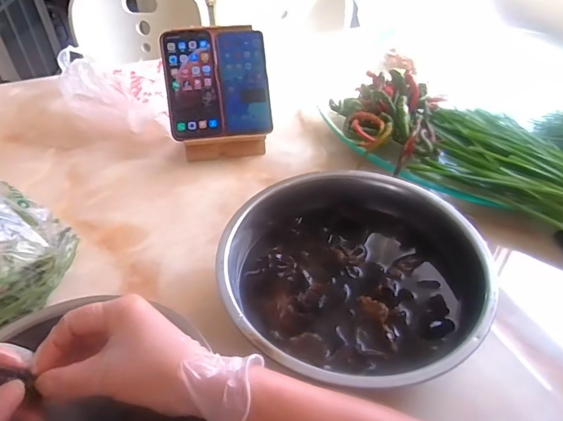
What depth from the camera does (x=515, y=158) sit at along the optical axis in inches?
22.00

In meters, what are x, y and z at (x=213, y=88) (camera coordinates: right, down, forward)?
(-0.104, -0.187, 0.653)

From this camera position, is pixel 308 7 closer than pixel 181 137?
No

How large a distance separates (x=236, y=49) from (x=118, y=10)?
2.489 ft

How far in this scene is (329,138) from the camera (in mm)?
756

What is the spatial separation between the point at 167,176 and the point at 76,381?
1.360 ft

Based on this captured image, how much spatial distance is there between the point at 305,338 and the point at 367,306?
6.8 cm

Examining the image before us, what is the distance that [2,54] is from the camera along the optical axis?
1.995 meters

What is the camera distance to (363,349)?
384mm

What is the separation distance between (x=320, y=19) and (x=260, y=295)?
44.96 inches

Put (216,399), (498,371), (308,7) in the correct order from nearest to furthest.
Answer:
(216,399) → (498,371) → (308,7)

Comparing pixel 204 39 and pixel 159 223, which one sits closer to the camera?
pixel 159 223

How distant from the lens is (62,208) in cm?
59.5

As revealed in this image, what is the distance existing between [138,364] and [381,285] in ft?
0.824

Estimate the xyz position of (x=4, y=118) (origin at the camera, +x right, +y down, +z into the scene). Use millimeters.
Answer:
(-514, -171, 789)

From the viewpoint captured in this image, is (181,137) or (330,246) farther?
(181,137)

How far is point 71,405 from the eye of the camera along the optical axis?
0.385 meters

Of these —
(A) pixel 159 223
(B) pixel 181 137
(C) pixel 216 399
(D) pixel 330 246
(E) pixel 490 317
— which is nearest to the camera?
(C) pixel 216 399

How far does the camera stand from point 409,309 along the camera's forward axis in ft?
1.355

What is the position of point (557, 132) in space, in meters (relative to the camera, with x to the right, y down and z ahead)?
(0.419, -0.118, 0.644)

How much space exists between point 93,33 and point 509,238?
1.212m

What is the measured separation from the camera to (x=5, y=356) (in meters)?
0.277

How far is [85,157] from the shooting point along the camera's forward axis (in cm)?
68.6
